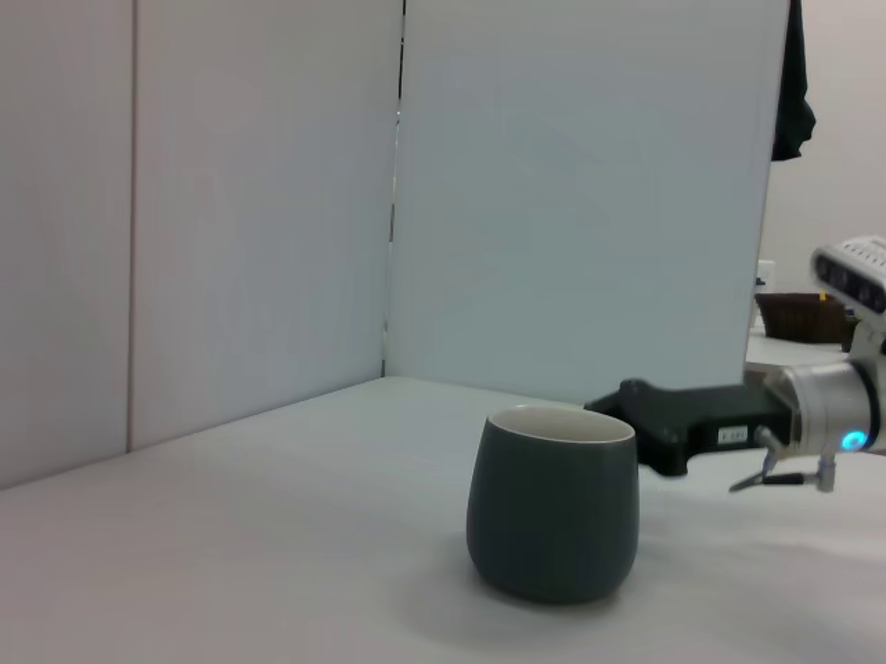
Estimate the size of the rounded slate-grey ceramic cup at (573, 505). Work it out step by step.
Actual span ≈ 8.9 cm
Opposite edges: (469, 499), (637, 510)
Span in pixels = √((637 - 469)² + (510 - 499)²) = 168 px
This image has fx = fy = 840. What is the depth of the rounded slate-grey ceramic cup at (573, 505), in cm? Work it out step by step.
Distance = focal length × actual span / span in pixels = 840 × 8.9 / 168 = 44.5 cm
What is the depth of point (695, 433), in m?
0.520
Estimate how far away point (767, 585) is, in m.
0.477
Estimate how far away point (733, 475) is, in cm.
68.5
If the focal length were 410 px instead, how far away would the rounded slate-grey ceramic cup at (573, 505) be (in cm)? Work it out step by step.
Distance = focal length × actual span / span in pixels = 410 × 8.9 / 168 = 21.7 cm
